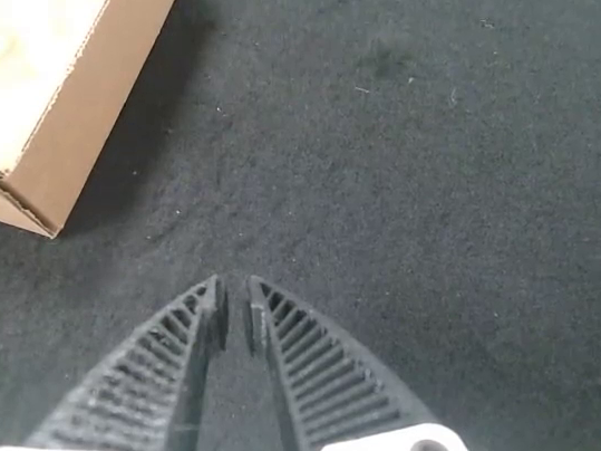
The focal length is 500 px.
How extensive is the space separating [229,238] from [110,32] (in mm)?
97

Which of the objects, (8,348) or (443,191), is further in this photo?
(443,191)

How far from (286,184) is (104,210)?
0.08m

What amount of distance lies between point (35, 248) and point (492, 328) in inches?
7.51

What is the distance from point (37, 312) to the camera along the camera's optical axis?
200 mm

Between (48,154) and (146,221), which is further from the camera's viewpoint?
(146,221)

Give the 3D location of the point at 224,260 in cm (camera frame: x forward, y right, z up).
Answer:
(21.1, -3.2, -1.5)

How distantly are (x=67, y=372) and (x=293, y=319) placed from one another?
12.1 cm

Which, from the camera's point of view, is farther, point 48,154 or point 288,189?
point 288,189

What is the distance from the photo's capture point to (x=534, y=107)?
24.3 centimetres

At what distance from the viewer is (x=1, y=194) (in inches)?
6.81

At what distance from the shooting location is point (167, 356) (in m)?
0.10

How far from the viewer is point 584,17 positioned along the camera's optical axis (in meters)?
0.27

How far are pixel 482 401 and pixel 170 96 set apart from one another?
0.19m

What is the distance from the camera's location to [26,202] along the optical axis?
18.2cm

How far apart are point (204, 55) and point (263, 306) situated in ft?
0.56

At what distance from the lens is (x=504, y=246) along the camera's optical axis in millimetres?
217

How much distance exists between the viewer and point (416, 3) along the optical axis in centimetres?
26.5

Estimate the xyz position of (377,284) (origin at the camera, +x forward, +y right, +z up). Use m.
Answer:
(0.209, 0.031, -0.024)

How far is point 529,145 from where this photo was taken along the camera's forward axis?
0.23 m

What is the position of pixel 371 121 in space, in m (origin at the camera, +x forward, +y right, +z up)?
(0.238, 0.033, 0.049)
